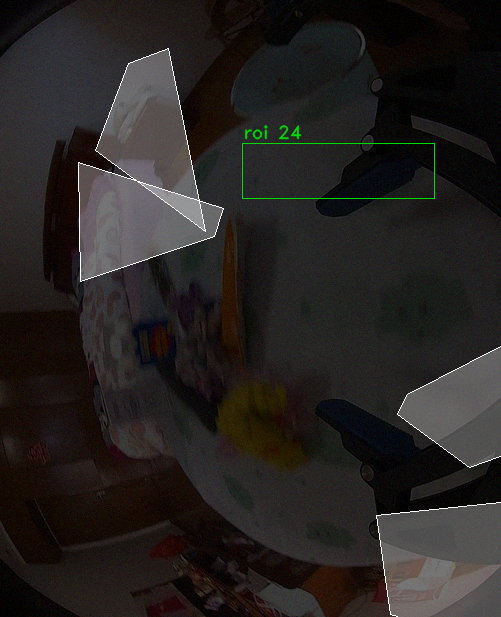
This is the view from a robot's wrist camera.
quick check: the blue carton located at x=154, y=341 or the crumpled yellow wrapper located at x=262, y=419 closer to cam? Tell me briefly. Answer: The crumpled yellow wrapper, it seems.
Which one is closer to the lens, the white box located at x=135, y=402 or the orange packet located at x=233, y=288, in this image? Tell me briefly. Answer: The closer one is the orange packet.
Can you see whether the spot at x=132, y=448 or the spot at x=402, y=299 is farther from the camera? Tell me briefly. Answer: The spot at x=132, y=448 is more distant.
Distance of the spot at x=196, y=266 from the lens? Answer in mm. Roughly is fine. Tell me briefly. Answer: About 296 mm from the camera.
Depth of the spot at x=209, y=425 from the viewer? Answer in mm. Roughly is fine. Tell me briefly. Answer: I'd say 243 mm.
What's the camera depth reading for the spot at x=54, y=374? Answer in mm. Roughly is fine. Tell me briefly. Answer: Roughly 2295 mm from the viewpoint.
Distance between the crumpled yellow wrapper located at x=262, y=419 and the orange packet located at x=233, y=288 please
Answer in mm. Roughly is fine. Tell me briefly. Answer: That's roughly 117 mm.
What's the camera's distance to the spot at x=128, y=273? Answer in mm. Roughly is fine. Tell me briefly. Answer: The spot at x=128, y=273 sits about 1012 mm away.
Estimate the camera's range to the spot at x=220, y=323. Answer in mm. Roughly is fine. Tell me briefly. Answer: Estimated at 248 mm.
